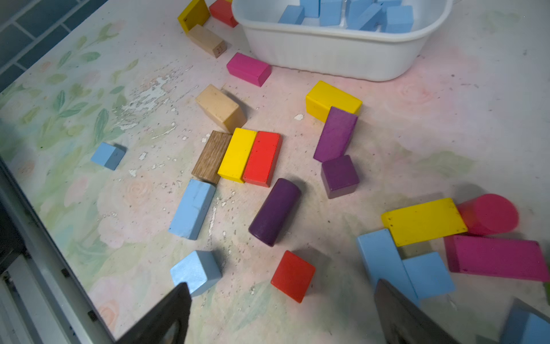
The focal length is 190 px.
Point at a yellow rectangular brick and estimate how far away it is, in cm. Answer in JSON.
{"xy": [432, 220], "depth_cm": 17.3}
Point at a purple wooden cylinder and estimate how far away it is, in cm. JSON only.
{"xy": [266, 226], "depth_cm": 18.3}
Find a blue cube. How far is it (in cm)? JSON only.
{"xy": [107, 155], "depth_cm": 26.4}
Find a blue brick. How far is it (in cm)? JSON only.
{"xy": [186, 225], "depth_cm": 21.1}
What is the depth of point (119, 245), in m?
0.23
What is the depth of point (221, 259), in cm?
20.7
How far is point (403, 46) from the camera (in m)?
0.20
